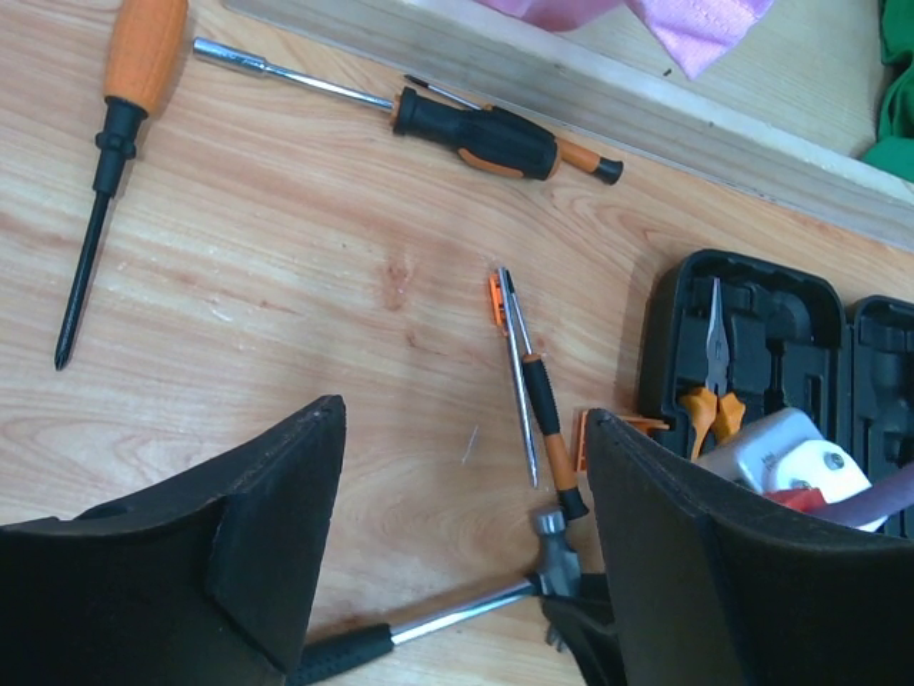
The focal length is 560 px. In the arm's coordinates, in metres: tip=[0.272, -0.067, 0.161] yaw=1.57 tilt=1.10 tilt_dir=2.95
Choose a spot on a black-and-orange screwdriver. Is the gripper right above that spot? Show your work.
Black-and-orange screwdriver: pixel (496, 142)
Going straight down, the gripper lands at: (364, 432)
Offset right in the picture ≈ 0.056 m
Offset up in the picture ≈ 0.157 m
Picture right, in the arm's axes = (cos(yaw), sin(yaw)) = (cos(1.57), sin(1.57)) = (0.001, 1.000)
Picture up, in the arm's axes = (-sin(yaw), cos(yaw)) = (-1.000, 0.001)
Move = offset right * picture right + offset up * picture up = 0.056 * (0.001, 1.000) + 0.157 * (-1.000, 0.001) = (-0.157, 0.056) m
Goal = tip + move = (0.272, -0.067) + (-0.157, 0.056) = (0.115, -0.011) m
Length of the move = sqrt((-0.157)^2 + 0.056^2) = 0.167 m
Lined up (within 0.02 m)? 0.167 >= 0.02, so no
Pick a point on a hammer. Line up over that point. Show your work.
Hammer: pixel (347, 650)
Going straight down, the gripper lands at: (364, 432)
Offset right in the picture ≈ -0.003 m
Offset up in the picture ≈ -0.102 m
Picture right, in the arm's axes = (cos(yaw), sin(yaw)) = (cos(1.57), sin(1.57)) = (0.001, 1.000)
Picture up, in the arm's axes = (-sin(yaw), cos(yaw)) = (-1.000, 0.001)
Move = offset right * picture right + offset up * picture up = -0.003 * (0.001, 1.000) + (-0.102) * (-1.000, 0.001) = (0.102, -0.003) m
Goal = tip + move = (0.272, -0.067) + (0.102, -0.003) = (0.374, -0.070) m
Length of the move = sqrt(0.102^2 + (-0.003)^2) = 0.102 m
Lined up before the move (within 0.02 m)? 0.102 >= 0.02, so no
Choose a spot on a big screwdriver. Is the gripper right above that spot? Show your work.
Big screwdriver: pixel (147, 35)
Going straight down, the gripper lands at: (364, 432)
Offset right in the picture ≈ -0.115 m
Offset up in the picture ≈ 0.172 m
Picture right, in the arm's axes = (cos(yaw), sin(yaw)) = (cos(1.57), sin(1.57)) = (0.001, 1.000)
Picture up, in the arm's axes = (-sin(yaw), cos(yaw)) = (-1.000, 0.001)
Move = offset right * picture right + offset up * picture up = -0.115 * (0.001, 1.000) + 0.172 * (-1.000, 0.001) = (-0.172, -0.115) m
Goal = tip + move = (0.272, -0.067) + (-0.172, -0.115) = (0.100, -0.182) m
Length of the move = sqrt((-0.172)^2 + (-0.115)^2) = 0.207 m
Lined up (within 0.02 m)? 0.207 >= 0.02, so no
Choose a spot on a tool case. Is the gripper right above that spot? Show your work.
Tool case: pixel (820, 358)
Going straight down, the gripper lands at: (364, 432)
Offset right in the picture ≈ 0.292 m
Offset up in the picture ≈ 0.059 m
Picture right, in the arm's axes = (cos(yaw), sin(yaw)) = (cos(1.57), sin(1.57)) = (0.001, 1.000)
Picture up, in the arm's axes = (-sin(yaw), cos(yaw)) = (-1.000, 0.001)
Move = offset right * picture right + offset up * picture up = 0.292 * (0.001, 1.000) + 0.059 * (-1.000, 0.001) = (-0.059, 0.292) m
Goal = tip + move = (0.272, -0.067) + (-0.059, 0.292) = (0.213, 0.225) m
Length of the move = sqrt((-0.059)^2 + 0.292^2) = 0.298 m
Lined up (within 0.02 m)? 0.298 >= 0.02, so no
